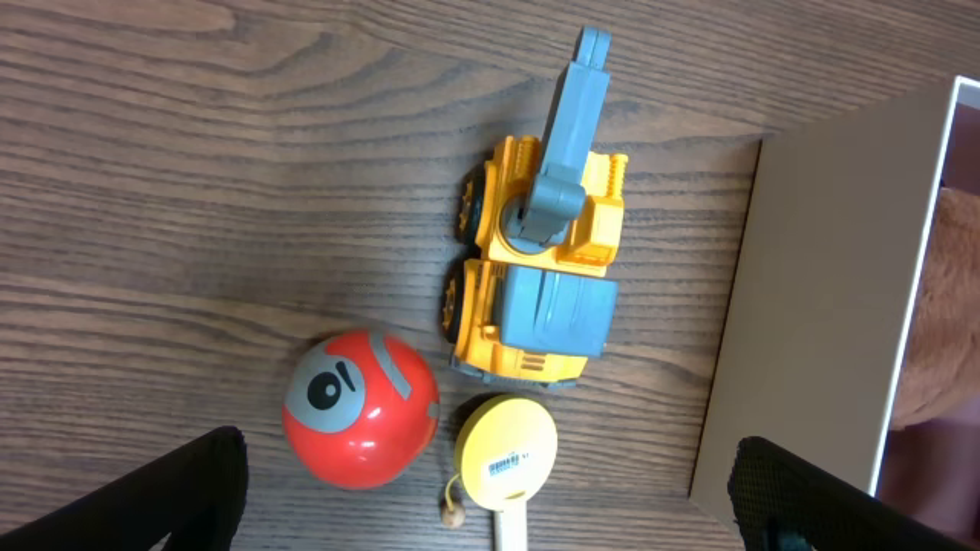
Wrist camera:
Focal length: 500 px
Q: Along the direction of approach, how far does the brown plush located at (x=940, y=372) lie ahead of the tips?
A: 7.8 centimetres.
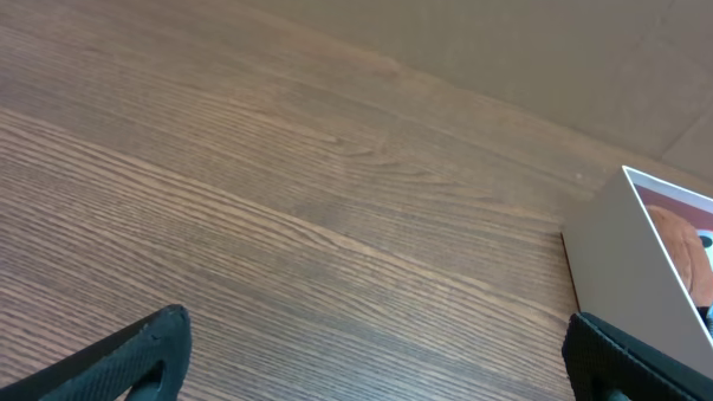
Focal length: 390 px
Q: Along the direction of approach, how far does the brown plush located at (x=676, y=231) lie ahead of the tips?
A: 17.7 centimetres.
